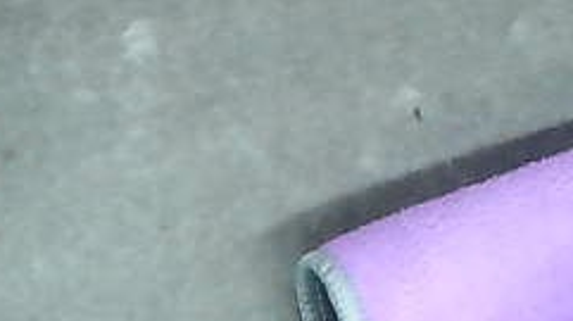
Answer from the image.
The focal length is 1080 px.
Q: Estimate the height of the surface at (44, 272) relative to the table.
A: 0.000 meters
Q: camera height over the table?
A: 0.272 meters
